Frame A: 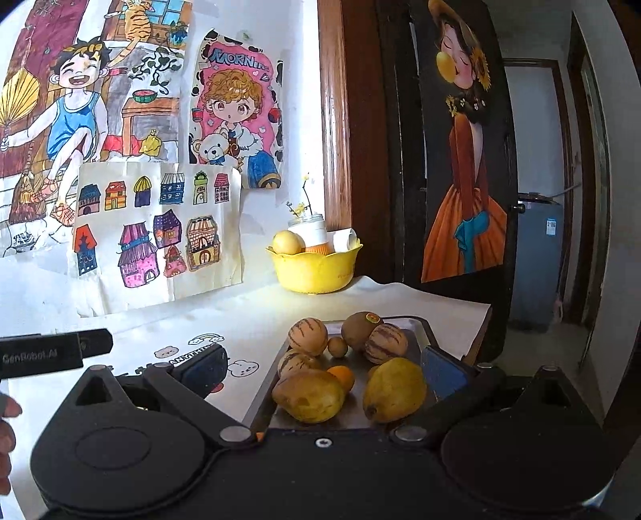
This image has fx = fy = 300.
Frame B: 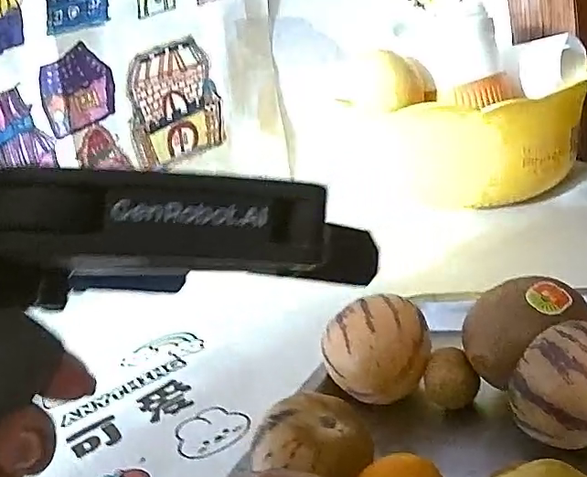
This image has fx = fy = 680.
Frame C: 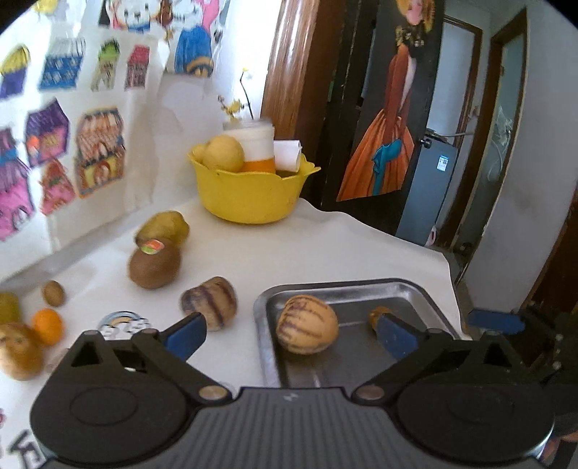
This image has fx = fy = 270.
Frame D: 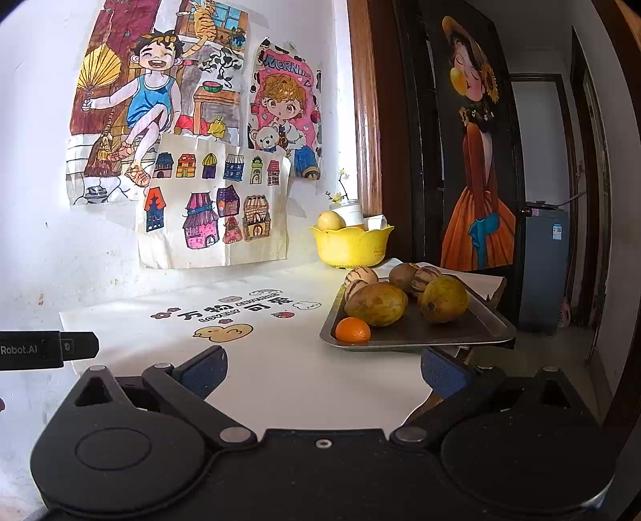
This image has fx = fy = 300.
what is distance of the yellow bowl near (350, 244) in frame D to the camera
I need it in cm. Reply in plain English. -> It's roughly 67.5 cm from the lens.
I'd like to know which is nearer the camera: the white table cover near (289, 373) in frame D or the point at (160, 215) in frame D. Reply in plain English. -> The white table cover near (289, 373) in frame D is nearer the lens.
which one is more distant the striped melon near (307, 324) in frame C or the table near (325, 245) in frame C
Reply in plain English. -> The table is the more distant one.
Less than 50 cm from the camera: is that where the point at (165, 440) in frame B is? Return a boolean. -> True
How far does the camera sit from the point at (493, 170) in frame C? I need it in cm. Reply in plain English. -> I'd estimate 163.7 cm.
